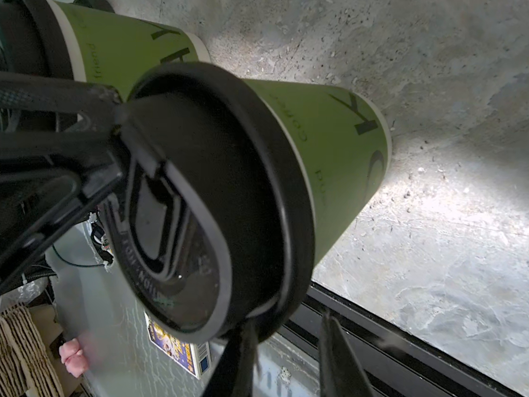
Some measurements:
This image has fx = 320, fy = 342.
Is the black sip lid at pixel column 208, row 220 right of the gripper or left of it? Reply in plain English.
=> From the hand's current position, the black sip lid at pixel column 208, row 220 is to the left.
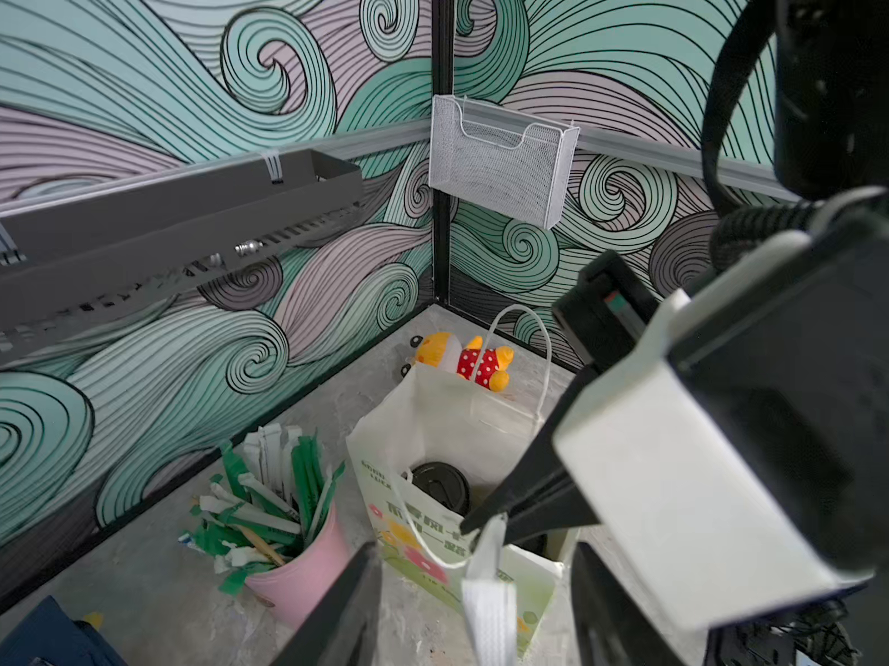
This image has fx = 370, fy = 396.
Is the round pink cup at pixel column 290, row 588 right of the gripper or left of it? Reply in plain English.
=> From the hand's current position, the round pink cup at pixel column 290, row 588 is to the left.
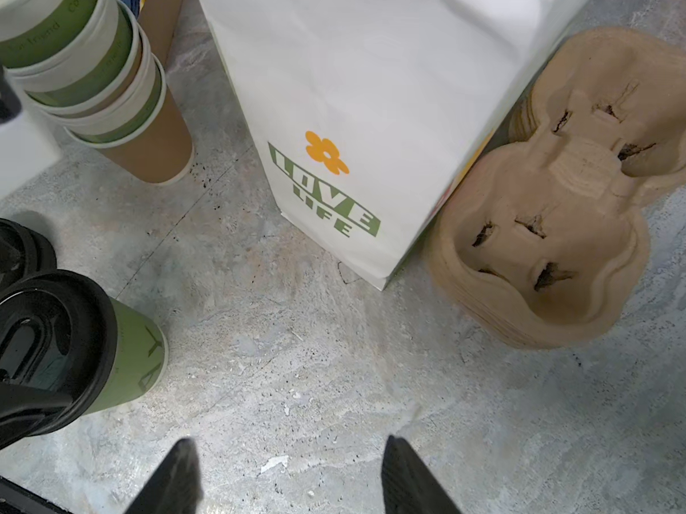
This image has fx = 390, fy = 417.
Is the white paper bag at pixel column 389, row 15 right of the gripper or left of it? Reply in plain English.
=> From the hand's current position, the white paper bag at pixel column 389, row 15 is to the right.
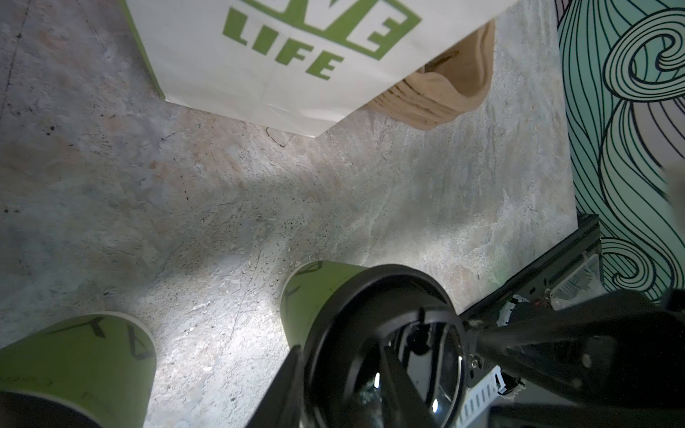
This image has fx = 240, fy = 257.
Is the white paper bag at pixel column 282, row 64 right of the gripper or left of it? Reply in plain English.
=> From the hand's current position, the white paper bag at pixel column 282, row 64 is to the left.
